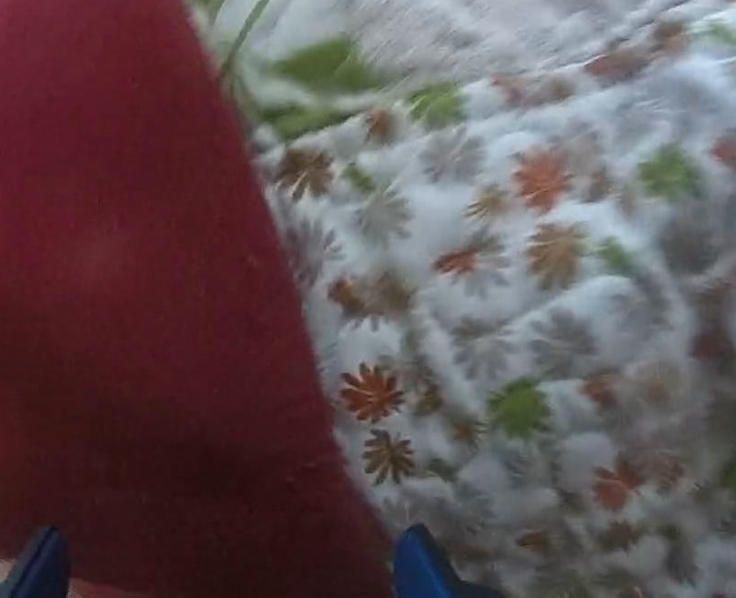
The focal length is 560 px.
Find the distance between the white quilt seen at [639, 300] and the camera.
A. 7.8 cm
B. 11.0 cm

B. 11.0 cm

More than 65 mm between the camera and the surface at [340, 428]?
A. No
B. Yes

B. Yes

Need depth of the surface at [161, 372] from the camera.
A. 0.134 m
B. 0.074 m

A. 0.134 m

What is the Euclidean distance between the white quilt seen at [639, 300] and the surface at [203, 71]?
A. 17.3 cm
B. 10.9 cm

B. 10.9 cm

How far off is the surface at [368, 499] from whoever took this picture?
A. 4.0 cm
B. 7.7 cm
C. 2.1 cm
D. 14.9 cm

D. 14.9 cm

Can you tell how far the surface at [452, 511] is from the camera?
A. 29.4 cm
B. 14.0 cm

B. 14.0 cm

